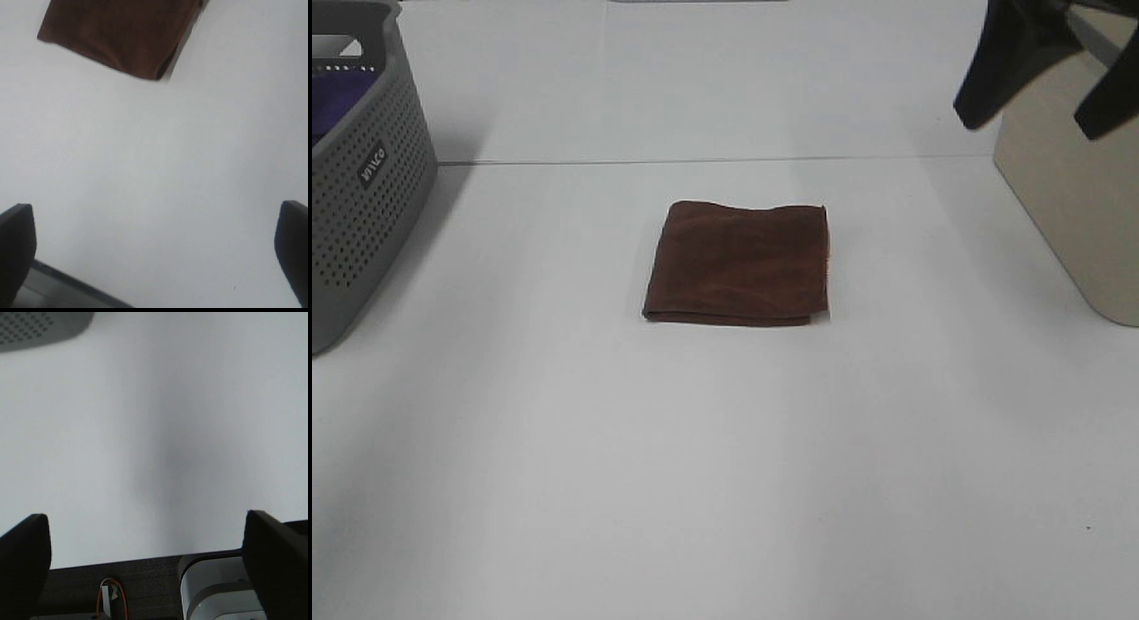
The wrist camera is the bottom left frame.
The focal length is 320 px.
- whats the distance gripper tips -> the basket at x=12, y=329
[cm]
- About 27.5 cm.
